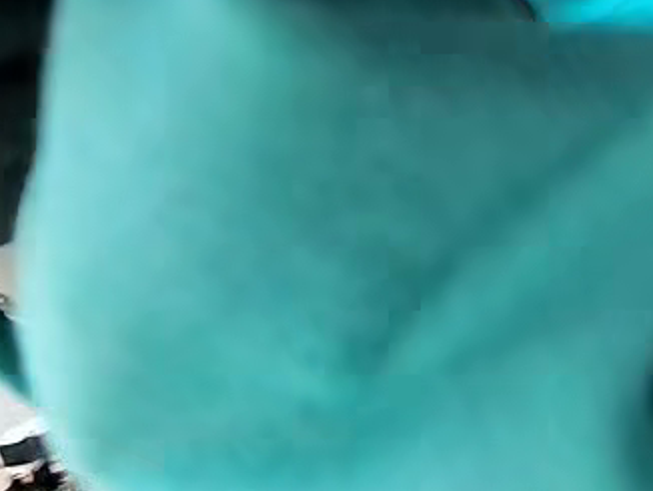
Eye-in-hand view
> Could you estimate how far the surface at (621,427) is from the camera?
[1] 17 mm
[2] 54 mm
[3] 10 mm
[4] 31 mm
2
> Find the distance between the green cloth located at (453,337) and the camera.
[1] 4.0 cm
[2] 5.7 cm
2
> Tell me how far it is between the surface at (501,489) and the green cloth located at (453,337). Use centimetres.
1.4 cm
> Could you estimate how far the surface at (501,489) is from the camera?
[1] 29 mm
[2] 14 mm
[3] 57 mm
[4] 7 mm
3
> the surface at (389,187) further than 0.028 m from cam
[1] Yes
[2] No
1
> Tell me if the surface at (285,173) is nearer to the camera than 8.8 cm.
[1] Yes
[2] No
1
